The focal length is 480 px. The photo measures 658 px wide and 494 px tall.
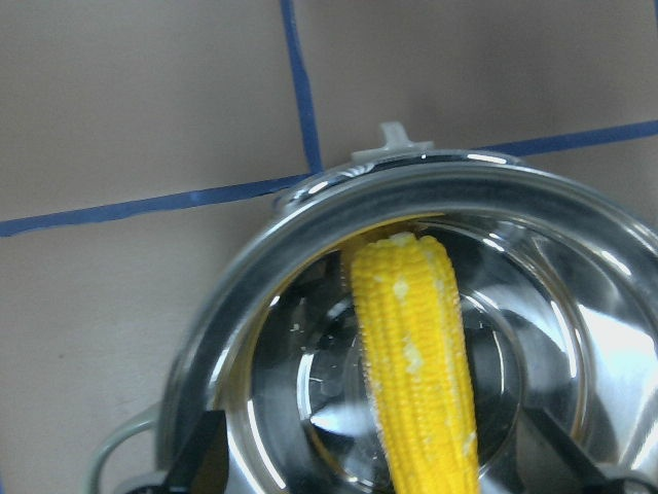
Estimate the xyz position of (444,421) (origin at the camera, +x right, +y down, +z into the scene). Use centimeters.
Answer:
(5.3, 8.2, 22.6)

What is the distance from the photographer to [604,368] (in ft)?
0.811

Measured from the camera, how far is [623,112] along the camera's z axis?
1.026ft

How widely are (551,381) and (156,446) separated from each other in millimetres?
210

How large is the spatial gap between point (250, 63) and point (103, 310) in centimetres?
18.4

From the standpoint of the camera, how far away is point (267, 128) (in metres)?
0.304

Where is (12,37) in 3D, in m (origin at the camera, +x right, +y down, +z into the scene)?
(-0.198, -0.131, 0.293)

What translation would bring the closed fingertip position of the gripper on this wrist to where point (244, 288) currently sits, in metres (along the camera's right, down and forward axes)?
(-0.046, -0.042, 0.020)

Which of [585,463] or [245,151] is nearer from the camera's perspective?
[585,463]

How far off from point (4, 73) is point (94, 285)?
0.142m

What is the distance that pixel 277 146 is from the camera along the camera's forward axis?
1.001ft

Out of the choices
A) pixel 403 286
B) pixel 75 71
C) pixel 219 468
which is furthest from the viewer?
pixel 75 71

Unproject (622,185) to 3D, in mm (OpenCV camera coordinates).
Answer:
(194, -42, 317)

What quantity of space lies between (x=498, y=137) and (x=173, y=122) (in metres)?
0.209

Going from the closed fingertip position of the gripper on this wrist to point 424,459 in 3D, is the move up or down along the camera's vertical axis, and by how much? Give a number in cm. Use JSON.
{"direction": "down", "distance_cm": 4.3}

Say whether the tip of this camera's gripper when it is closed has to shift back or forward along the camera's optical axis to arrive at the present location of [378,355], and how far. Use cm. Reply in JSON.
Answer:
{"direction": "forward", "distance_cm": 7.0}

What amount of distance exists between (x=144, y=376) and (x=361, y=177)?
0.713 feet

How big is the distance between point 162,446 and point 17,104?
240 mm

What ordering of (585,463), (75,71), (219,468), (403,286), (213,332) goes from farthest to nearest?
1. (75,71)
2. (403,286)
3. (213,332)
4. (219,468)
5. (585,463)

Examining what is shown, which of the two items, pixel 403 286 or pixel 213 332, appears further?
pixel 403 286

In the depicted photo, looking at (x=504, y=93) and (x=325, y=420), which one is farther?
(x=504, y=93)

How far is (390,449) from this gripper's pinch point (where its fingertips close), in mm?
90

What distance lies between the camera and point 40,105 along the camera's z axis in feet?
0.974

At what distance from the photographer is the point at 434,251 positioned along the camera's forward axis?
0.739ft

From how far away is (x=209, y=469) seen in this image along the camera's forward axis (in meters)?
0.124

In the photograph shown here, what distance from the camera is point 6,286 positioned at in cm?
30.4

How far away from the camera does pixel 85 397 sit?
0.312 metres
